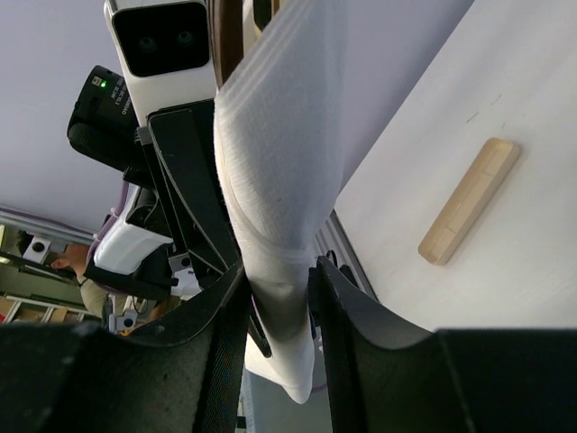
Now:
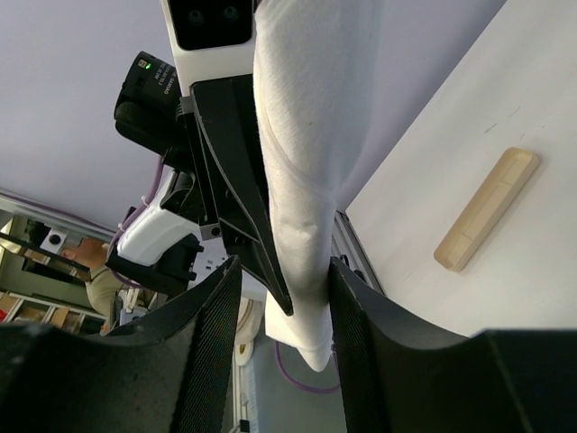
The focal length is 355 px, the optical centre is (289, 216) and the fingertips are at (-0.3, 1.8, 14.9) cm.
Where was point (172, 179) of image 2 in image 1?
[136, 195]
